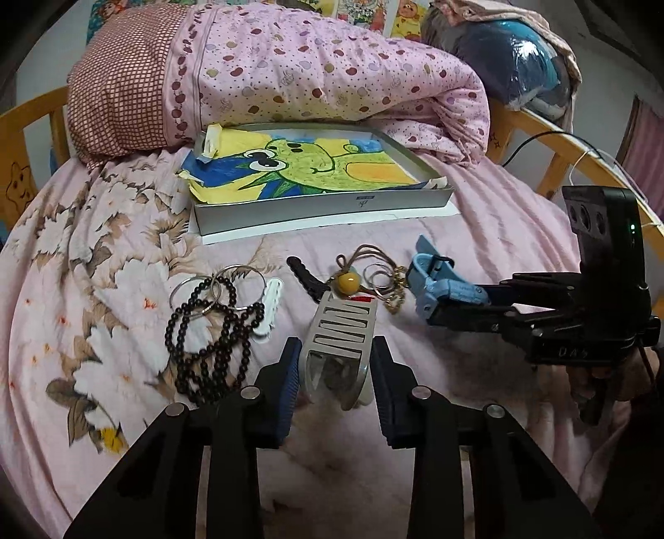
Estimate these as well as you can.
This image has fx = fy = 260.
Q: Find the depth of the spot at pixel (225, 382). Answer in centimeters.
A: 14.1
Q: Say which is nearer to the lens: the spot at pixel (391, 333) or the spot at pixel (276, 205).
A: spot at pixel (391, 333)
Q: Estimate depth: the spot at pixel (493, 250). Answer in centimeters.
A: 28.8
Q: Quick one: the spot at pixel (293, 243) nearer the lens than the spot at pixel (369, 452)?
A: No
Q: What's the 3D distance the spot at pixel (369, 452) to the spot at pixel (391, 333)? Answer in centimeters.
A: 9.1
Q: Where along the depth axis is the spot at pixel (411, 205), counting from the camera? Answer in centimeters.
A: 31.9
Q: How far from the spot at pixel (276, 205) is the spot at pixel (225, 382)? Answer in centimeters.
A: 16.7
